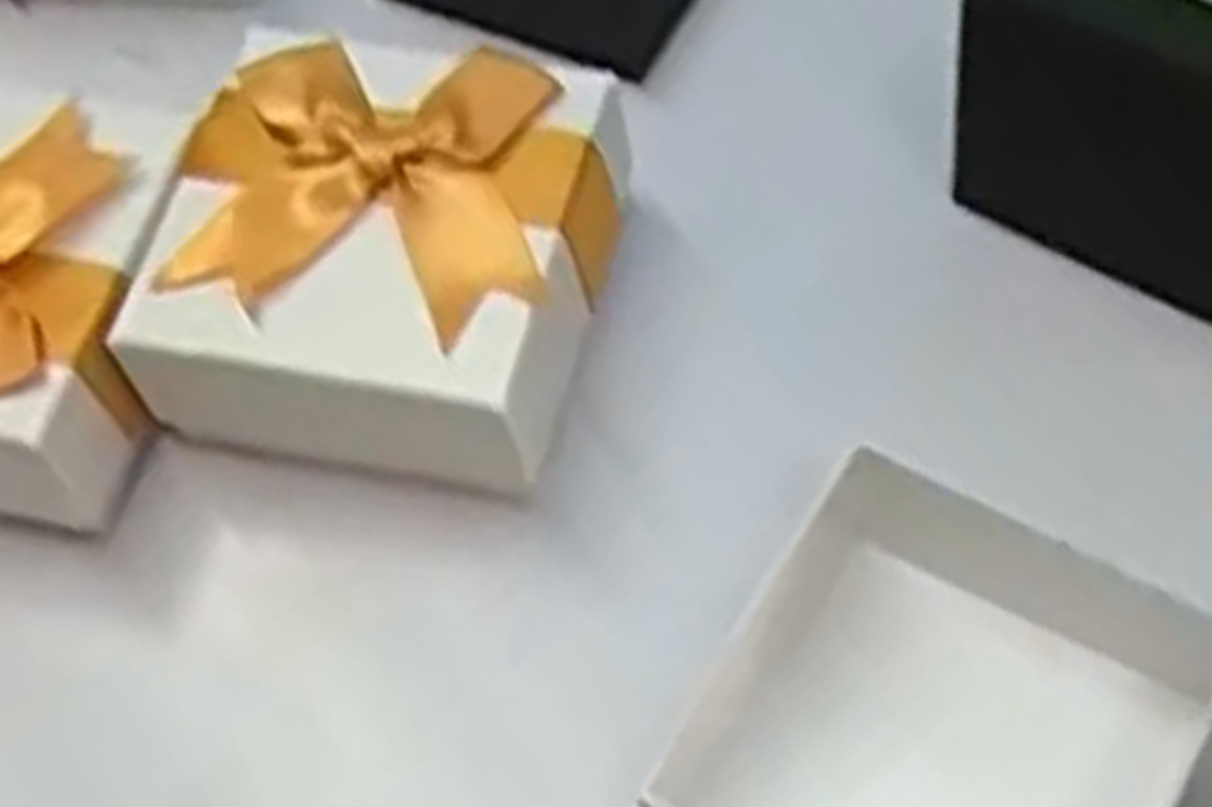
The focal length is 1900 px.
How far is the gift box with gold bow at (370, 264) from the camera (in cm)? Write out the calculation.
Edge pixels: (161, 215), (600, 293)
Real size: about 7.9 cm
Apparent size = sqrt((600 - 161)^2 + (293 - 215)^2) = 446 px
Distance = focal length * real size / apparent size = 1900 * 7.9 / 446 = 33.7 cm
